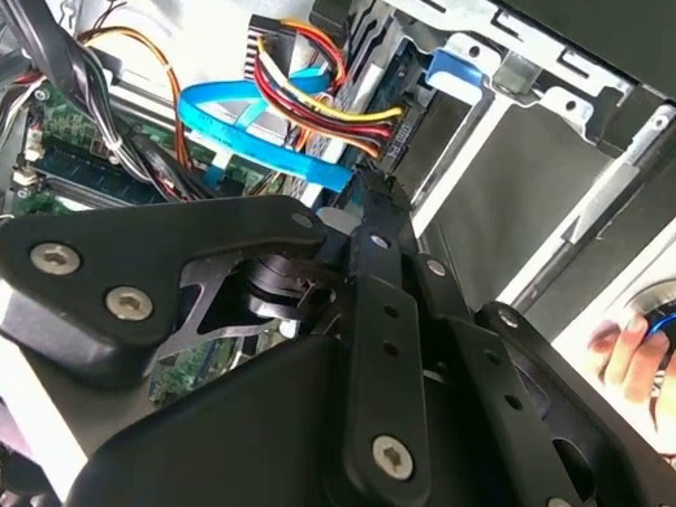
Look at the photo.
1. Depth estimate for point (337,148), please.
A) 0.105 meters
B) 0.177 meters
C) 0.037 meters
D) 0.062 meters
B)
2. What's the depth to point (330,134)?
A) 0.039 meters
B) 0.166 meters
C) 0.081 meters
B)
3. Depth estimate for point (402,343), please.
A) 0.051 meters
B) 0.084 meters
B)
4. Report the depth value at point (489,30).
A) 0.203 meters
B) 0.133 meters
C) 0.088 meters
B)
